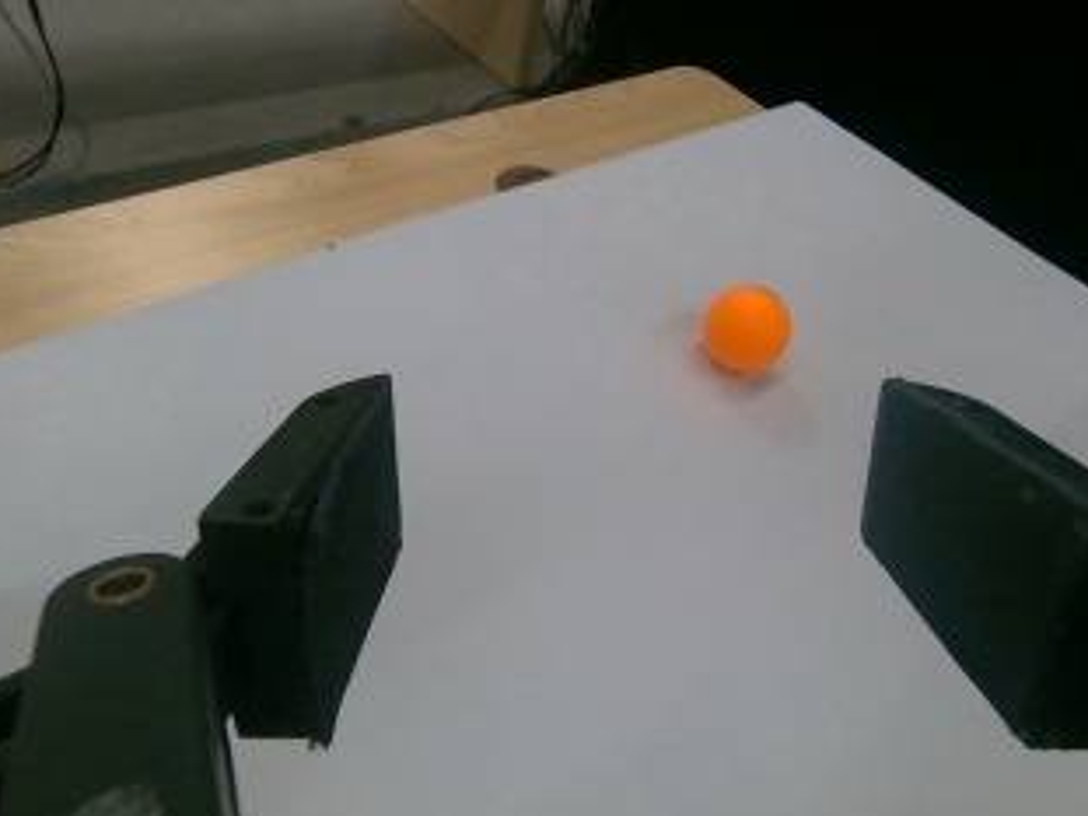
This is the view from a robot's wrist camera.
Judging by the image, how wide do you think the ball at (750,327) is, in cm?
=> 4.0
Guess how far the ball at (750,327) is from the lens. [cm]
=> 34.4
